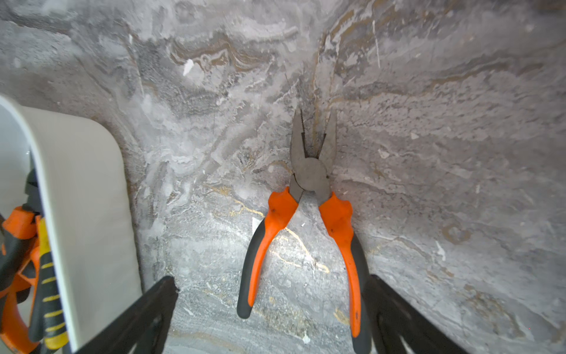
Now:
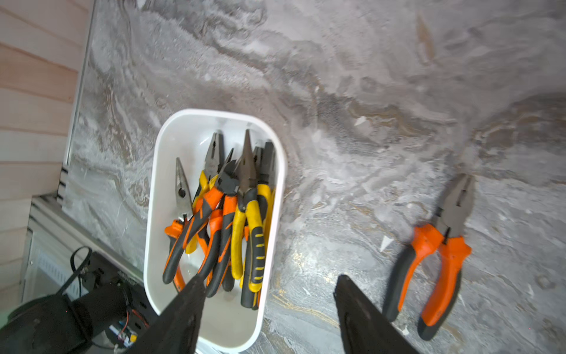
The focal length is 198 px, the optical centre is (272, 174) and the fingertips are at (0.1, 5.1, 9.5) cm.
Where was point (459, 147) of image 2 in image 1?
[309, 67]
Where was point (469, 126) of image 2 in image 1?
[314, 32]
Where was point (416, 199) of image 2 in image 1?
[277, 157]
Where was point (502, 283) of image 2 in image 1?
[403, 247]
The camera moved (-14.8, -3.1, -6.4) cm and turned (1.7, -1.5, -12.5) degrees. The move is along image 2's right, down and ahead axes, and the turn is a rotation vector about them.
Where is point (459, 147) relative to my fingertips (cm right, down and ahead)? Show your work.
Match in image 1: (309, 67)
Lens distortion: small
Corrected for the turn = (309, 67) rotated by (-1.7, 1.5, 12.5) degrees = (335, 85)
Shift in x = 335 - 459 = -124 px
Pixels from centre = 335 - 272 = 63 px
Depth = (focal length × move right - pixels from centre × move ahead) / shift = (198 × (-14.8) - 63 × (-6.4)) / (-124) = (-2930.4 - (-403.2)) / (-124) = -2527.2 / (-124) = 20.4 cm
Right of the camera ≈ 19.4 cm
Down from the camera ≈ -2.6 cm
Offset = (right, down, depth) - fingertips = (19.4, -2.6, 20.4) - (0.1, 5.1, 9.5) = (19.3, -7.7, 10.9) cm
Between the fingers? no
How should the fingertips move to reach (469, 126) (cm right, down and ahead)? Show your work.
Match in image 1: (314, 32)
Lens distortion: small
Corrected for the turn = (314, 32) rotated by (-1.7, 1.5, 12.5) degrees = (347, 52)
Shift in x = 347 - 469 = -122 px
Pixels from centre = 347 - 272 = 75 px
Depth = (focal length × move right - pixels from centre × move ahead) / shift = (198 × (-14.8) - 75 × (-6.4)) / (-122) = (-2930.4 - (-480)) / (-122) = -2450.4 / (-122) = 20.1 cm
Right of the camera ≈ 20.1 cm
Down from the camera ≈ -4.6 cm
Offset = (right, down, depth) - fingertips = (20.1, -4.6, 20.1) - (0.1, 5.1, 9.5) = (20.0, -9.7, 10.6) cm
Between the fingers? no
